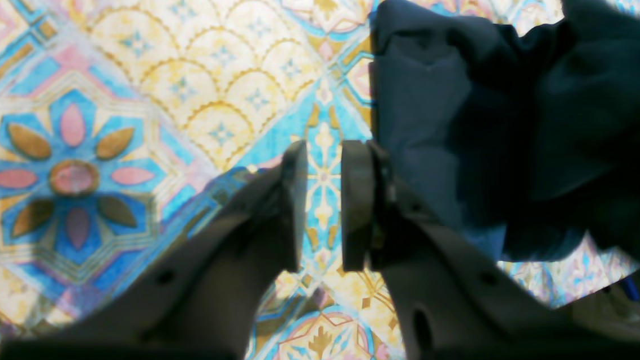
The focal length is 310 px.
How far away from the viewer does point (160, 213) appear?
157mm

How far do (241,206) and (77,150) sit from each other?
103 millimetres

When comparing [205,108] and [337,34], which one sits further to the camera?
[337,34]

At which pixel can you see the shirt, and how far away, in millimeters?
(476, 113), 257 millimeters

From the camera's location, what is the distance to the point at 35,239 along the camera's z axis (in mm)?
135

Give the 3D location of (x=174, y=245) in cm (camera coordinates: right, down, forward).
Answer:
(-7.3, 3.3, 15.9)

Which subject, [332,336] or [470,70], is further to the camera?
[470,70]

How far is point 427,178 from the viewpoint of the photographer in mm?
226

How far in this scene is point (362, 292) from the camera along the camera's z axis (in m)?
0.217

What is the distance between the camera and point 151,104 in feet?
0.502

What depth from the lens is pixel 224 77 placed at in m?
0.168

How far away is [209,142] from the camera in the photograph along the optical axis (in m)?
0.166

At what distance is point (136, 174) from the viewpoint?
5.96 inches

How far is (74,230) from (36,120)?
0.162 ft

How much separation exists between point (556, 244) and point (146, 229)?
331 millimetres

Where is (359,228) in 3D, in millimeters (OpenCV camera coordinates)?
(12, 15, 95)

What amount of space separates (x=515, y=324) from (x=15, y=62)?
19.2cm

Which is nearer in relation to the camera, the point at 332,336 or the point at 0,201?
the point at 0,201
